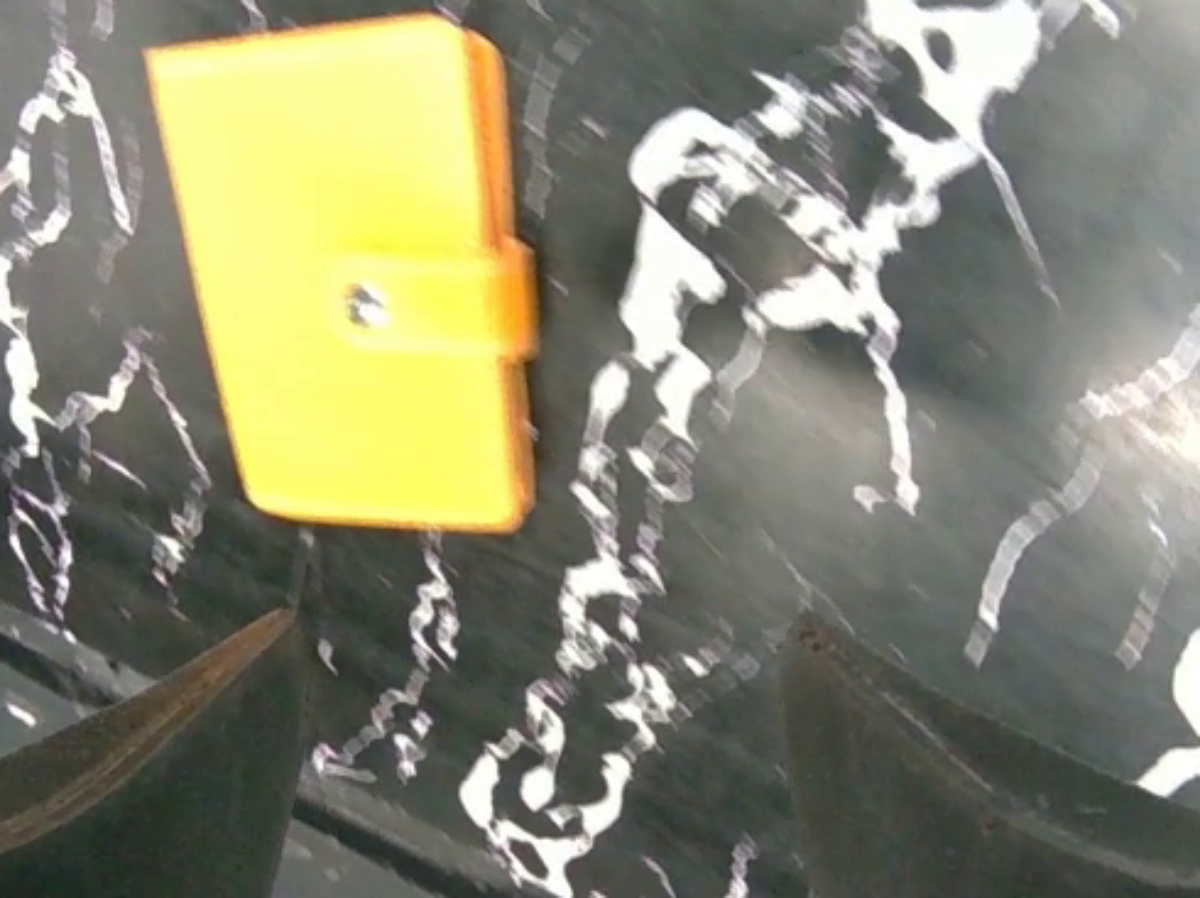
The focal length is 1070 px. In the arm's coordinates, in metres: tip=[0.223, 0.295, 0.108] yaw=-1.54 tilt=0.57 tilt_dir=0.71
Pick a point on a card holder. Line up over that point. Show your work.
Card holder: pixel (331, 121)
Going straight down, the gripper lands at: (703, 414)
Gap right in the picture ≈ -0.072 m
Gap up in the picture ≈ 0.060 m
Picture right, in the arm's axes = (cos(yaw), sin(yaw)) = (cos(-1.54), sin(-1.54)) = (0.031, -1.000)
Picture up, in the arm's axes = (-sin(yaw), cos(yaw)) = (1.000, 0.031)
Move = gap right × picture right + gap up × picture up = -0.072 × (0.031, -1.000) + 0.060 × (1.000, 0.031) = (0.058, 0.074) m
Target = tip + move = (0.223, 0.295) + (0.058, 0.074) = (0.281, 0.369) m
Distance to move = √(0.058² + 0.074²) = 0.094 m
Lined up before moving (within 0.02 m)? 0.094 ≥ 0.02, so no
